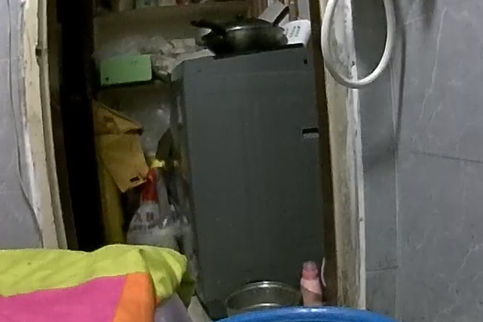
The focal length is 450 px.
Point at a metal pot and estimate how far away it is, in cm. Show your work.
Location: (235, 36)
Edge pixels: (200, 37), (285, 33)
Size in pixels = √((285 - 200)² + (37 - 33)²) = 85 px
Actual size ≈ 30.5 cm
Distance = focal length × actual size / size in pixels = 450 × 30.5 / 85 = 161.5 cm
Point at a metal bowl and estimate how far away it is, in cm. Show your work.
Location: (256, 295)
Edge pixels: (225, 301), (298, 290)
Size in pixels = √((298 - 225)² + (301 - 290)²) = 74 px
Actual size ≈ 22.1 cm
Distance = focal length × actual size / size in pixels = 450 × 22.1 / 74 = 134.4 cm
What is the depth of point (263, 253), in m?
1.421
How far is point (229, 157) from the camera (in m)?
1.350
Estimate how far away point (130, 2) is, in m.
2.018
